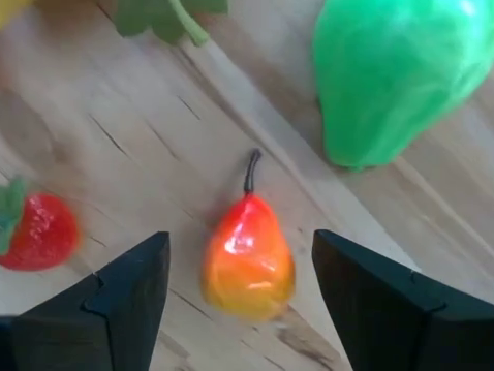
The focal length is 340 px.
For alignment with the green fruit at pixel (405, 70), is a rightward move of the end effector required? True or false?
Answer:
True.
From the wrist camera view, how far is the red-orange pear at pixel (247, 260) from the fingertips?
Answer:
1.3 cm.
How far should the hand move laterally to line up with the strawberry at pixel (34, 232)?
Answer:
Left: 6.7 cm.
